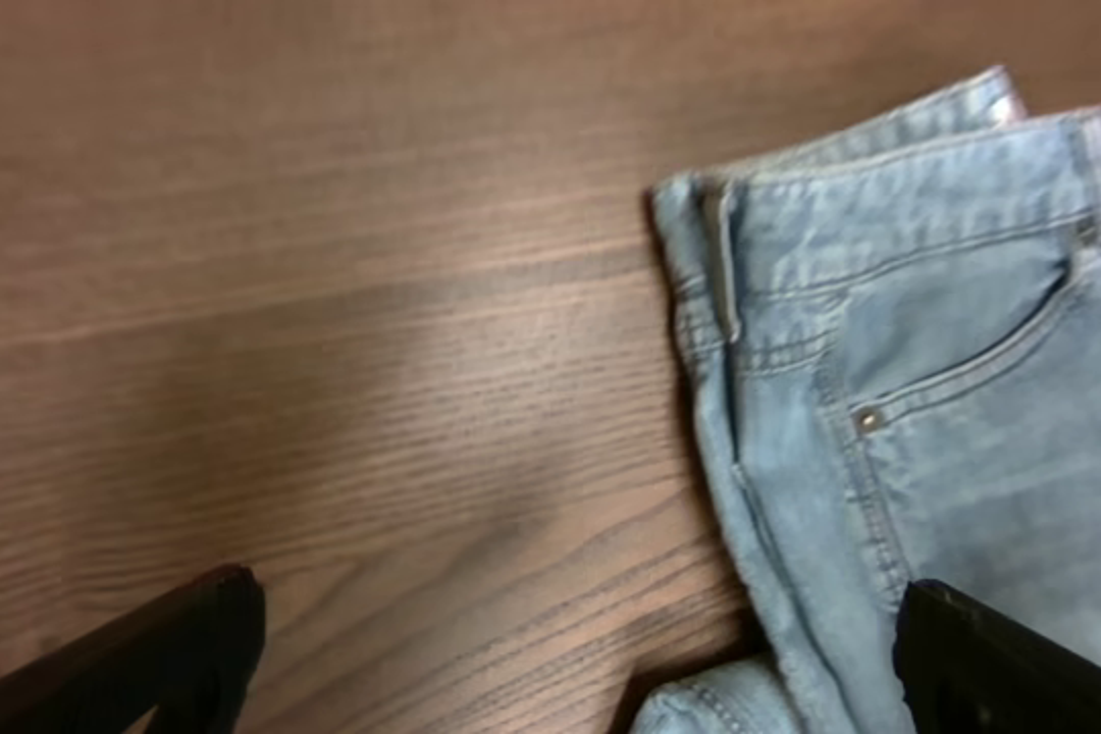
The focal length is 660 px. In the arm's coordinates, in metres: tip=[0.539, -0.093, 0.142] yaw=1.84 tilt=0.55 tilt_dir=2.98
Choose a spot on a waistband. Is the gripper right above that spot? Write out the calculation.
Waistband: at (953, 174)
Going straight down, the gripper lands at: (482, 475)
Error right in the picture ≈ 0.156 m
Error up in the picture ≈ 0.108 m
Picture right, in the arm's axes = (cos(yaw), sin(yaw)) = (cos(1.84), sin(1.84)) = (-0.266, 0.964)
Picture up, in the arm's axes = (-sin(yaw), cos(yaw)) = (-0.964, -0.266)
Move = error right * picture right + error up * picture up = 0.156 * (-0.266, 0.964) + 0.108 * (-0.964, -0.266) = (-0.146, 0.122) m
Target = tip + move = (0.539, -0.093) + (-0.146, 0.122) = (0.393, 0.029) m
Distance to move = sqrt((-0.146)^2 + 0.122^2) = 0.190 m
Lined up (within 0.02 m)? 0.190 >= 0.02, so no
